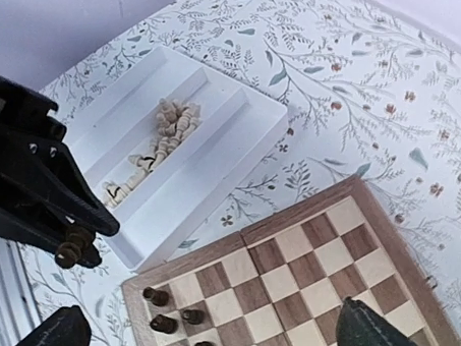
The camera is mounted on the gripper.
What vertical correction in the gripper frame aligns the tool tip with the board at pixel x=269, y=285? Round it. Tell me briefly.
You'd move 6 inches down.
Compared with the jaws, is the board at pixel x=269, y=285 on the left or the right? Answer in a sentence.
Compared with the jaws, the board is off to the right.
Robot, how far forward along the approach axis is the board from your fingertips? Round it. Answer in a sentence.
Along where the gripper points, the separation between its tips and the board is 6 inches.
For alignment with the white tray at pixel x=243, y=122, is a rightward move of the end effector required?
yes
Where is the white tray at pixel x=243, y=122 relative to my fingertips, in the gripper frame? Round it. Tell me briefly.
You'd move 2 inches right, 3 inches down and 14 inches forward.
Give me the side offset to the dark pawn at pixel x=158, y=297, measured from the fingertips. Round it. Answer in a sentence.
In the left-right direction, the dark pawn at pixel x=158, y=297 is displaced from the claw by 2 inches left.
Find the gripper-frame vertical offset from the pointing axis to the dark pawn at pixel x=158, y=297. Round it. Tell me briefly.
Move 7 inches down.
